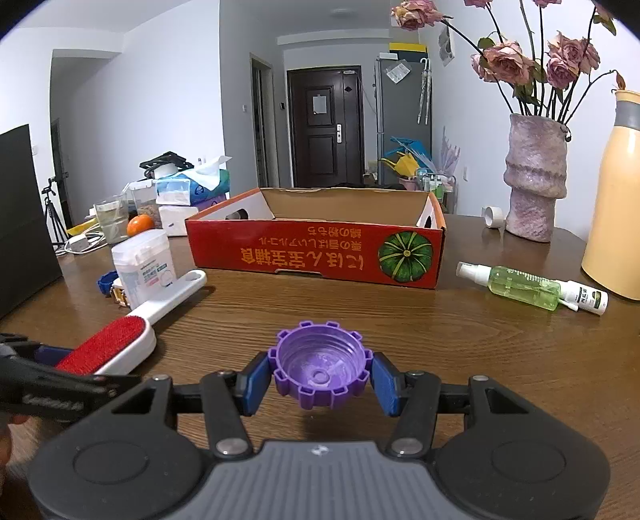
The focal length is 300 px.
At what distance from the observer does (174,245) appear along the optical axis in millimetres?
510

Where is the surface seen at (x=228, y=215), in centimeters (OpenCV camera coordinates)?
(-14.9, -11.8, 45.9)

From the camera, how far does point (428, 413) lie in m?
0.071

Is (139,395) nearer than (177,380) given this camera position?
Yes

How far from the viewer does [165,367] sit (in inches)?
8.84

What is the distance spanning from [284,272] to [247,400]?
28.6cm

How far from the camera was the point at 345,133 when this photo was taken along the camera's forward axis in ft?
13.939

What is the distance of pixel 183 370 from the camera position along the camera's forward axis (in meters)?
0.222

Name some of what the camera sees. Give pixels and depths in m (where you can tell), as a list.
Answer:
- purple bottle cap (320,370): 0.145 m
- green spray bottle (516,284): 0.283 m
- small white bottle (584,296)
- orange (140,225): 0.534 m
- tall yellow jug (616,208)
- red cardboard box (316,256): 0.341 m

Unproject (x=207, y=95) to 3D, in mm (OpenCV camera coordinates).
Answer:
(-1082, -1848, 2270)

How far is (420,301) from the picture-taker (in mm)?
301

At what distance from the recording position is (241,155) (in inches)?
115.99

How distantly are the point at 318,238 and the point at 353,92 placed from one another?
15.389ft

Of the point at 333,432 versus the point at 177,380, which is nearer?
the point at 333,432

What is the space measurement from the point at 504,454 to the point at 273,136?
14.271 feet

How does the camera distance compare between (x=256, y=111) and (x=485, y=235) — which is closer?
(x=485, y=235)

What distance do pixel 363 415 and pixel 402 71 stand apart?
318.5 cm

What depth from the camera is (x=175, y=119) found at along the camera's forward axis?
2.390 metres
